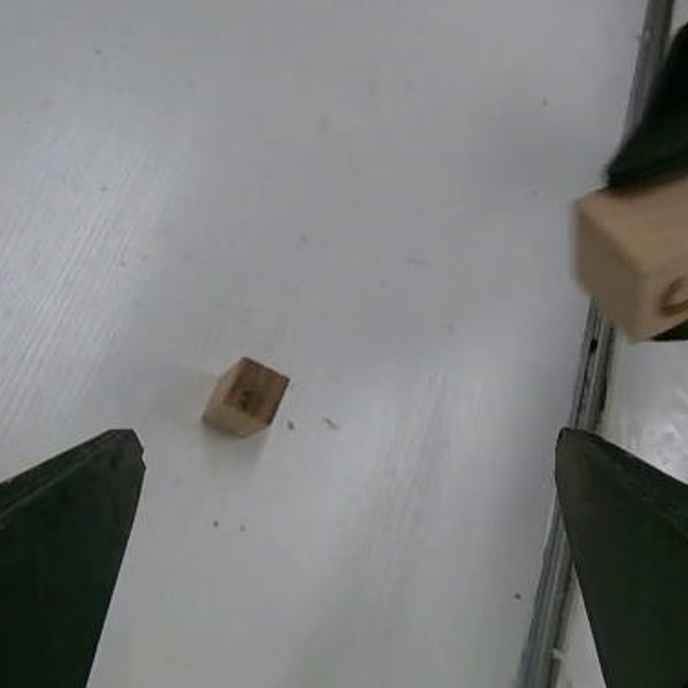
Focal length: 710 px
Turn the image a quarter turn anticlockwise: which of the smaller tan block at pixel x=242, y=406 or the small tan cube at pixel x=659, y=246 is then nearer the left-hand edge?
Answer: the small tan cube
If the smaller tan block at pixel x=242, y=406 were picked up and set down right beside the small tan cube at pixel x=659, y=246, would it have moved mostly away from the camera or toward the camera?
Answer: toward the camera
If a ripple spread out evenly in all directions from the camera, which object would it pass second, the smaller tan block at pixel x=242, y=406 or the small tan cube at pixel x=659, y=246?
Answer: the smaller tan block
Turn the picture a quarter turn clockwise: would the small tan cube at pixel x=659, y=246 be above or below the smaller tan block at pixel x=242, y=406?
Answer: below
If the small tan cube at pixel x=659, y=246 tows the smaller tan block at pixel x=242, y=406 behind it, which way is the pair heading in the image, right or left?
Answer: right
